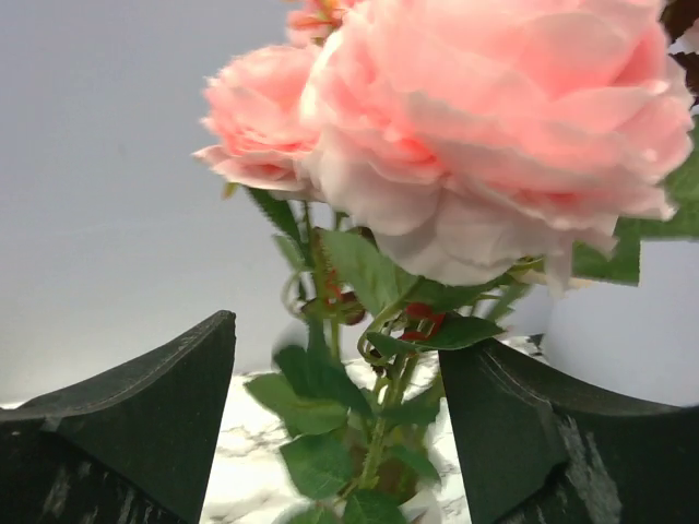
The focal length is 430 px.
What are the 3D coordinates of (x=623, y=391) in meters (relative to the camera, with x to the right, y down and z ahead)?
(0.320, 0.150, 0.502)

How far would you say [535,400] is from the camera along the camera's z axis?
72mm

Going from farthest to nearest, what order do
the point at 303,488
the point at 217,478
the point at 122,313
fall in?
the point at 122,313, the point at 217,478, the point at 303,488

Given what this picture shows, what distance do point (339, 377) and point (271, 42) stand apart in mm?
359

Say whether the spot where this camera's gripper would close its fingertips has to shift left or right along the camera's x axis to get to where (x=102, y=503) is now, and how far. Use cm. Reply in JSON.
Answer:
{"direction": "left", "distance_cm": 3.6}

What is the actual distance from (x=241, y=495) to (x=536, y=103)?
1.625ft

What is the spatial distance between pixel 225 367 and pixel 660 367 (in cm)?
48.4

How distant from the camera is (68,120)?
1.352 feet

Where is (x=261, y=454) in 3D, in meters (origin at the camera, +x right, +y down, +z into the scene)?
(-0.106, 0.222, 0.496)

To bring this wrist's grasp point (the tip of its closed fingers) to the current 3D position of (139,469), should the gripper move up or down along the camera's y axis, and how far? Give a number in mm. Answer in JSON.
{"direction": "down", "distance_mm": 20}

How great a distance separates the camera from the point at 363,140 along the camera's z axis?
0.082 m

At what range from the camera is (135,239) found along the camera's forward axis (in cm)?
48.7

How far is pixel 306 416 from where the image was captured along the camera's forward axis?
17.8 centimetres

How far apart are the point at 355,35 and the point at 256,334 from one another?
0.538 m

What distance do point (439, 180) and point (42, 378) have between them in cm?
66.9

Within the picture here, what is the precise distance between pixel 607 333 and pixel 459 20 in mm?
550

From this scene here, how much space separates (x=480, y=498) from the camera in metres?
0.102

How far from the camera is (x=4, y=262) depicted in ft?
1.560

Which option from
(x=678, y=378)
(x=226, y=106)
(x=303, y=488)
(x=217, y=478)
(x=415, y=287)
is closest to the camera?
(x=415, y=287)

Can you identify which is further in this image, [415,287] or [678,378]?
[678,378]

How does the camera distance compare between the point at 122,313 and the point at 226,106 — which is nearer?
the point at 226,106

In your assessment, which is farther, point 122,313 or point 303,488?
point 122,313

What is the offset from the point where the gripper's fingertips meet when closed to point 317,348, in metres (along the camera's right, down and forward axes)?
(-0.008, 0.014, 0.021)

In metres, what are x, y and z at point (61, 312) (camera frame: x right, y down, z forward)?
(-0.357, 0.059, 0.520)

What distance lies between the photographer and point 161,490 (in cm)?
9.1

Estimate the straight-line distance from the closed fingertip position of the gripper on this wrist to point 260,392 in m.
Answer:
0.061

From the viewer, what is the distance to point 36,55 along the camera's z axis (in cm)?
38.1
